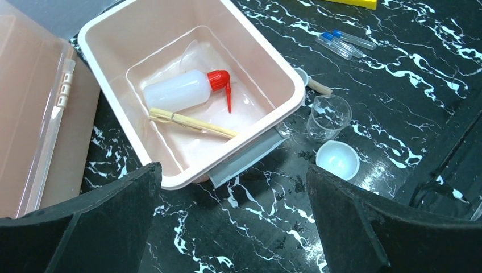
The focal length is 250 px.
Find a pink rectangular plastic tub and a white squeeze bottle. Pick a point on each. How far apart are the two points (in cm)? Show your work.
Pink rectangular plastic tub: pixel (153, 39), depth ≈ 43.4 cm
White squeeze bottle: pixel (181, 92), depth ≈ 41.4 cm
Difference in the image plane ≈ 11.3 cm
Depth difference = 43.4 - 41.4 = 2.0 cm
Distance = √(difference in the image plane² + depth difference²) = √(11.3² + 2.0²) = 11.5 cm
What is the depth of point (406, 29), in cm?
46.7
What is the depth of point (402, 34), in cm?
46.4
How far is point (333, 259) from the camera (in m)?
0.11
